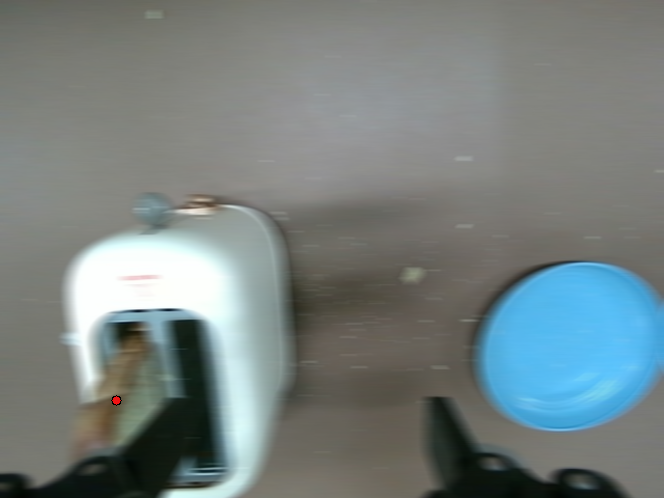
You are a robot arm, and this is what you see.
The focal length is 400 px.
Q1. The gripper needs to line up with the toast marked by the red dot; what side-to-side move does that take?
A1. Roughly 4.8 inches to the left for the toast marked by the red dot.

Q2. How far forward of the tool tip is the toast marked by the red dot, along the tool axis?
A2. It's 2.9 inches.

